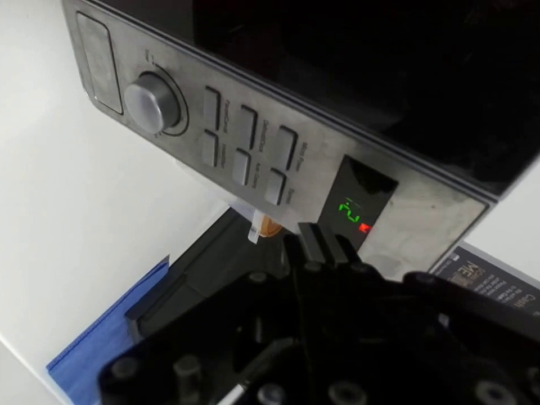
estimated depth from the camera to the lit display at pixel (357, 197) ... 19 cm
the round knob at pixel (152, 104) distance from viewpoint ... 22 cm
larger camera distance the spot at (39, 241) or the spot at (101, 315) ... the spot at (101, 315)
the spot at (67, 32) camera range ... 26 cm
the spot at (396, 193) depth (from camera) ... 17 cm
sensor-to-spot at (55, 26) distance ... 25 cm
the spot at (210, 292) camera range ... 60 cm
